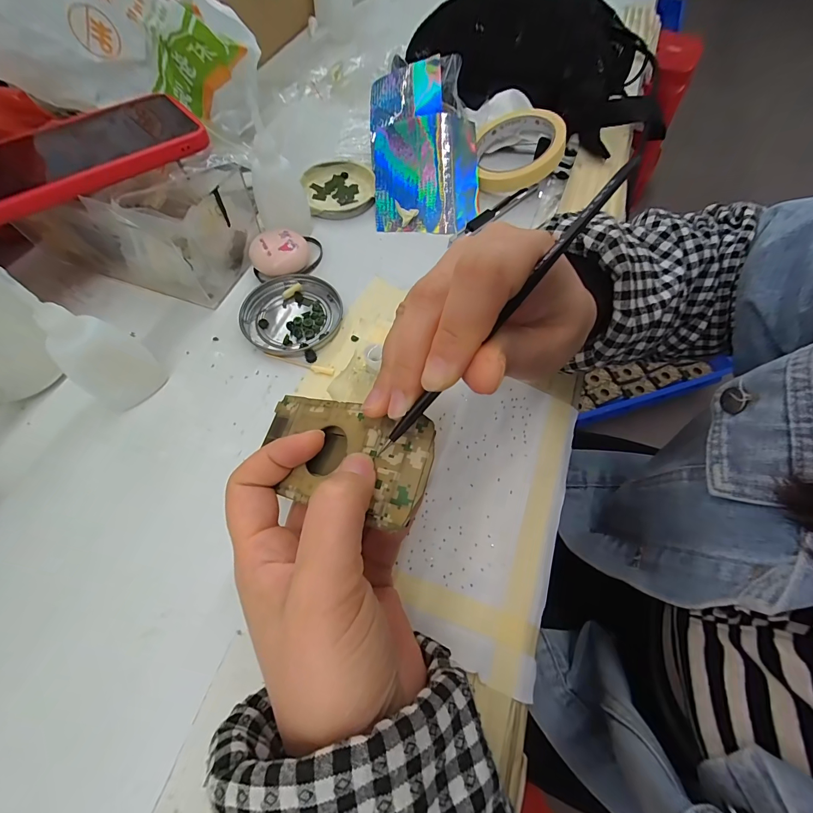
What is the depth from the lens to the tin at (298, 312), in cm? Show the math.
Edges: (238, 316), (343, 316)
Physical span across the view ≈ 8.5 cm
Span in pixels = 343 - 238 = 105 px
Focal length ≈ 370 px
Distance = focal length * physical span / span in pixels = 370 * 8.5 / 105 = 30.0 cm
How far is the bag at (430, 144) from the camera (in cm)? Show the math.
Edges: (424, 58), (435, 234)
Physical span across the view ≈ 17.7 cm
Span in pixels = sqrt((435 - 424)^2 + (234 - 58)^2) = 176 px
Distance = focal length * physical span / span in pixels = 370 * 17.7 / 176 = 37.2 cm
